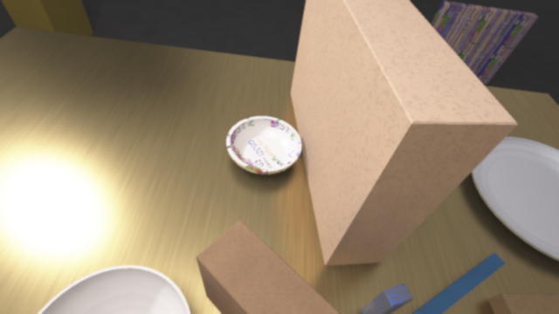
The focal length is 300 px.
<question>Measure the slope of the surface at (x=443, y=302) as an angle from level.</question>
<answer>0 degrees</answer>
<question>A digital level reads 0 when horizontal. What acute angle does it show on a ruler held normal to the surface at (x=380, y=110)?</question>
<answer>0 degrees</answer>
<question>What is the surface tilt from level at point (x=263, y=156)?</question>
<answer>0 degrees</answer>
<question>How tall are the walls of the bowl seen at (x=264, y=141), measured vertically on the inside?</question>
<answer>1.6 cm</answer>
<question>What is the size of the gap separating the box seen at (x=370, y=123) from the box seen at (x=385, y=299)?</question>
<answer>3.4 cm</answer>
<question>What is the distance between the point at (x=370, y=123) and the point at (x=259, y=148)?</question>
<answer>18.6 cm</answer>
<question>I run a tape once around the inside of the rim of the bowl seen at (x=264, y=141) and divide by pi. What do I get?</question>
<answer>7.6 cm</answer>
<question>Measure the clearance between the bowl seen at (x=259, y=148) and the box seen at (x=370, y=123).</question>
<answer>0.5 cm</answer>
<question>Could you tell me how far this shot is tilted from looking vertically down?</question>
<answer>41 degrees</answer>
